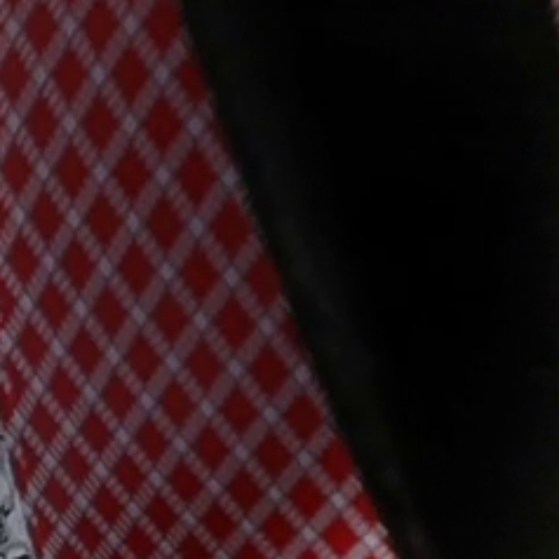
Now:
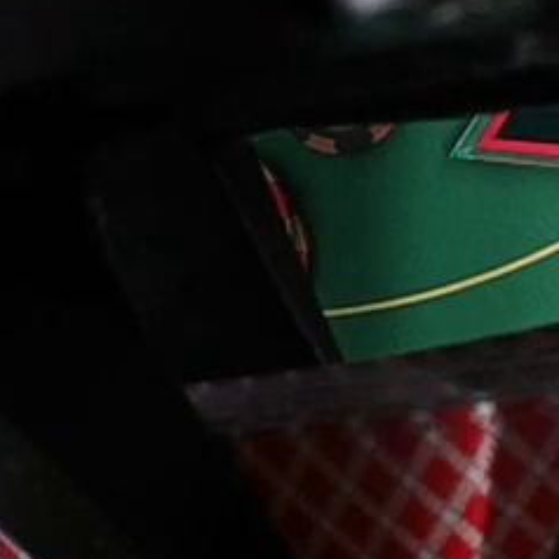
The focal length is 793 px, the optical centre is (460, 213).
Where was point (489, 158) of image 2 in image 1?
hidden
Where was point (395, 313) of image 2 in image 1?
hidden
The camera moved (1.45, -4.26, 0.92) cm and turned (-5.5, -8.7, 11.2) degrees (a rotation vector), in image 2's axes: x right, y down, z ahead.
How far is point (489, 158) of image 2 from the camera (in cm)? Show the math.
In image 1: hidden, so can't triangulate
Estimated depth ≈ 19.1 cm
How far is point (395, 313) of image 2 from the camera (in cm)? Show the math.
In image 1: hidden, so can't triangulate
Estimated depth ≈ 20.7 cm
